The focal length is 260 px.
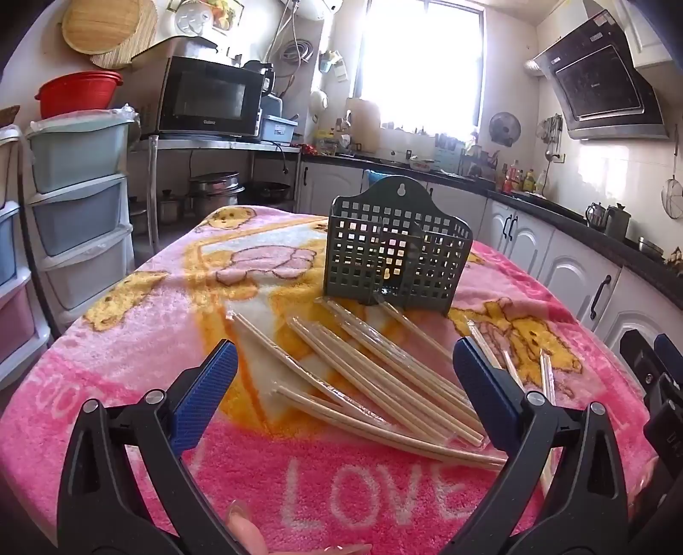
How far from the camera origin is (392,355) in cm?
24.5

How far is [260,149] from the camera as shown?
1102 millimetres

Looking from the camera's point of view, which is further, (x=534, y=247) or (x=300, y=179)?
(x=300, y=179)

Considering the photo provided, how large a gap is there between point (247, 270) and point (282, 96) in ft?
6.071

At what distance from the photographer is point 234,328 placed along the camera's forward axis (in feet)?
0.834

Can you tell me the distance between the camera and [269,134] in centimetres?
127.9

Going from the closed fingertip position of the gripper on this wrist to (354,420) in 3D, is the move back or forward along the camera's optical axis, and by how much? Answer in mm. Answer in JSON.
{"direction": "forward", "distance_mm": 41}

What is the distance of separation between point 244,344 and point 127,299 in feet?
0.617

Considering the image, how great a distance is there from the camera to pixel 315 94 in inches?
66.81

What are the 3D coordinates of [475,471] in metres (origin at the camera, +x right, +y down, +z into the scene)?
(0.099, 0.145, 0.132)

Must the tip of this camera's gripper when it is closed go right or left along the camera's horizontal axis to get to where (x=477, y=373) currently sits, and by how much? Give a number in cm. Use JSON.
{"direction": "right", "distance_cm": 5.2}

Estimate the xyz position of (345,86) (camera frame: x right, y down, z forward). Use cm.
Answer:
(3.8, -157.5, 183.0)

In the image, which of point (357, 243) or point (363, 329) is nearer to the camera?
point (363, 329)

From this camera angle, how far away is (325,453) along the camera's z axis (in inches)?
5.83

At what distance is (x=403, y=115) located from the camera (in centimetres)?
192.2

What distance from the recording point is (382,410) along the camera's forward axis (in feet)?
0.618

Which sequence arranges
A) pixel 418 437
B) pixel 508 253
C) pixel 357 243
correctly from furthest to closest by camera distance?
pixel 508 253
pixel 357 243
pixel 418 437

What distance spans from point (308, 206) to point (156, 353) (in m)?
1.627

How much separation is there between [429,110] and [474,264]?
1946 millimetres

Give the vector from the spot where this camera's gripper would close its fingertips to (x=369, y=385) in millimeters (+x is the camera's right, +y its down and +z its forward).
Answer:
(25, 61, 78)

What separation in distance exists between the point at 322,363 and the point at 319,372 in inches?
0.53

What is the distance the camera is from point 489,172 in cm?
173.8

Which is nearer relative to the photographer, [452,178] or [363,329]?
[363,329]

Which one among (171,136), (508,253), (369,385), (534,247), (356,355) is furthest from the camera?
(508,253)

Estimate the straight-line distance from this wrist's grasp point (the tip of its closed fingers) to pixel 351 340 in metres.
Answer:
0.140

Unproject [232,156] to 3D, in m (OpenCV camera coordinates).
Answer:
(-0.687, -0.734, 1.461)

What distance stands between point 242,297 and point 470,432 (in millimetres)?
285
